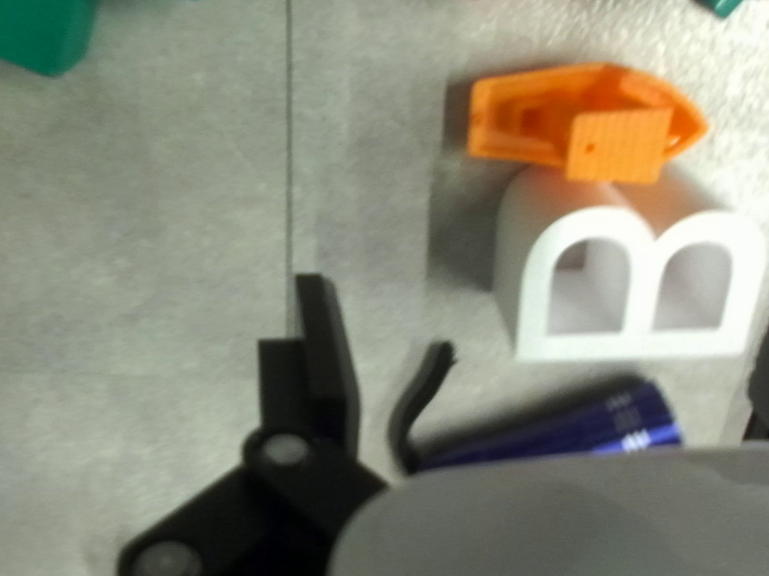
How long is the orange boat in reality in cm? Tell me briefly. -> Best guess, 6.6 cm.
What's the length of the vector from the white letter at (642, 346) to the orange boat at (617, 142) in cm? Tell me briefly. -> About 6.3 cm.
